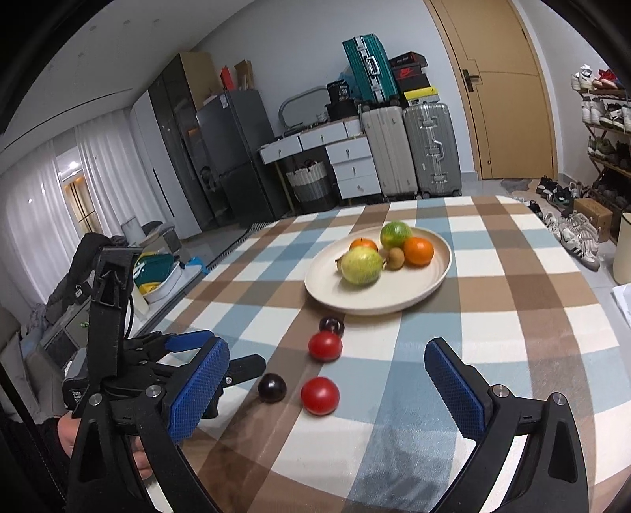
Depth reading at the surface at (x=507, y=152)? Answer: About 1842 mm
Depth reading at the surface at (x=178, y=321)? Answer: About 396 mm
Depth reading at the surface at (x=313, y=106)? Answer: About 2131 mm
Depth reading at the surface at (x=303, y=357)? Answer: About 254 mm
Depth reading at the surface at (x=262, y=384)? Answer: About 206 mm
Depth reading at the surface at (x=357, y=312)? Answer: About 263 mm
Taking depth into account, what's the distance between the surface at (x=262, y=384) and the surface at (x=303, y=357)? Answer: About 60 mm
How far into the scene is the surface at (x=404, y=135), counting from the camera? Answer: About 1794 mm
